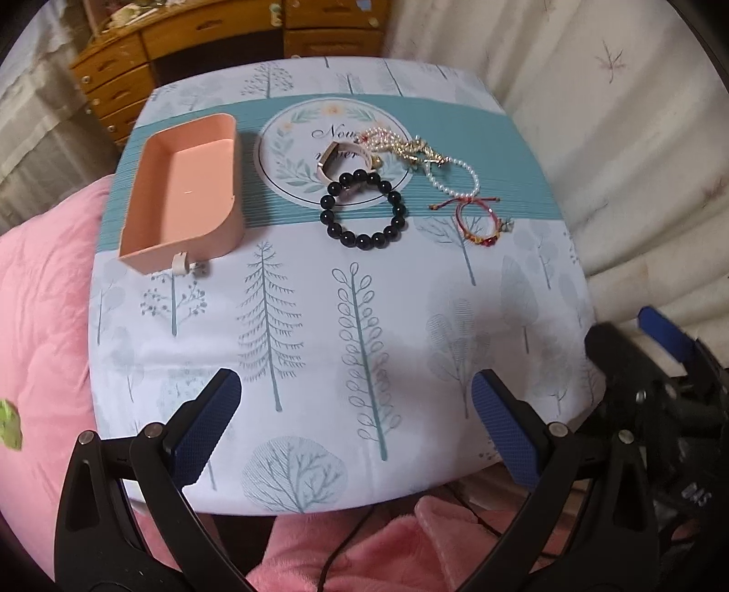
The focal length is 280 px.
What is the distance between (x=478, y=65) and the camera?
0.452 metres

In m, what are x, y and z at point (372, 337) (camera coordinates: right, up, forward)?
(0.013, -0.046, 0.261)

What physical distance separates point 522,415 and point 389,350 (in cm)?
18.8

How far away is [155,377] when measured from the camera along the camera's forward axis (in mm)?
218

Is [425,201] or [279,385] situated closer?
[279,385]

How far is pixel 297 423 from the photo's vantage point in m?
0.230

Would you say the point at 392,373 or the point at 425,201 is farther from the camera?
the point at 425,201

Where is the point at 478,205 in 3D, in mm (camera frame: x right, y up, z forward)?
(154, 106, 324)

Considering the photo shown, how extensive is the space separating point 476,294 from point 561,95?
371mm

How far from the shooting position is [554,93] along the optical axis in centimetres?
28.7

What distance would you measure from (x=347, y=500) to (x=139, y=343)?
10.37 inches

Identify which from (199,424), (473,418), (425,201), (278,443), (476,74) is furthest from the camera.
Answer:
(476,74)

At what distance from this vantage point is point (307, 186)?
298mm

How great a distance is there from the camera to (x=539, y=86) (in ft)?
1.017

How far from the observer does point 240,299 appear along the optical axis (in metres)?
0.254

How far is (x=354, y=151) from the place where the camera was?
315 millimetres

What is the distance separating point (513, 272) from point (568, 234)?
0.522ft

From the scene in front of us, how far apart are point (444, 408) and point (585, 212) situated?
373 mm

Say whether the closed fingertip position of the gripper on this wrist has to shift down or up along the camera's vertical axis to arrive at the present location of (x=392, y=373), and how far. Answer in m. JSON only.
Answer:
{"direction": "down", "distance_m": 0.045}

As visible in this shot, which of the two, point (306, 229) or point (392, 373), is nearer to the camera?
point (392, 373)

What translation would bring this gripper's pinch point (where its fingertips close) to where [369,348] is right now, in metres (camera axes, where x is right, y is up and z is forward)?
(0.011, -0.021, 0.127)

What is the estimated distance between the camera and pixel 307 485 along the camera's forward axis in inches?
8.39

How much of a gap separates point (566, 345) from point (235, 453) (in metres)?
0.404

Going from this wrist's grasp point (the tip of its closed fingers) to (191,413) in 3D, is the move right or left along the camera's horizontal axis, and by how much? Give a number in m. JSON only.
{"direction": "left", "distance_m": 0.055}

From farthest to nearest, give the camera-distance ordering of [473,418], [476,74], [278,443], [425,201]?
[476,74] → [425,201] → [473,418] → [278,443]

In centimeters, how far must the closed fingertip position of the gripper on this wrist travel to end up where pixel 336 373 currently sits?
12.6

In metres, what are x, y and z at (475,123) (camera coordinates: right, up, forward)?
(0.198, 0.277, 0.381)
